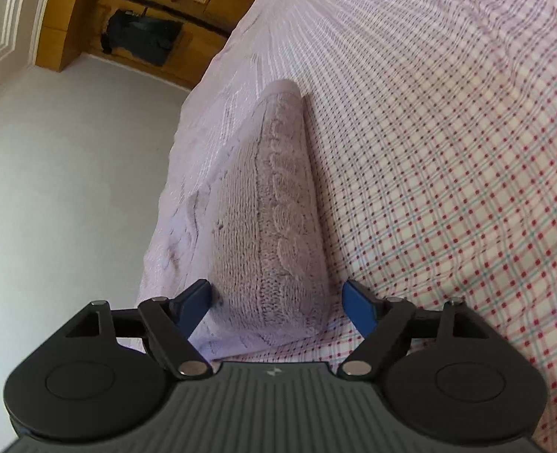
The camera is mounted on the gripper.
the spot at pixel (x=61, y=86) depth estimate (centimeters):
194.5
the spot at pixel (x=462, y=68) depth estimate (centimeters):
11.5
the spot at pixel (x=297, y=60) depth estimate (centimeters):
32.8
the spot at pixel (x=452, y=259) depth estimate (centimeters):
10.8
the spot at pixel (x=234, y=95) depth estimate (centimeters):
55.9
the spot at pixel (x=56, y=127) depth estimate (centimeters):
177.1
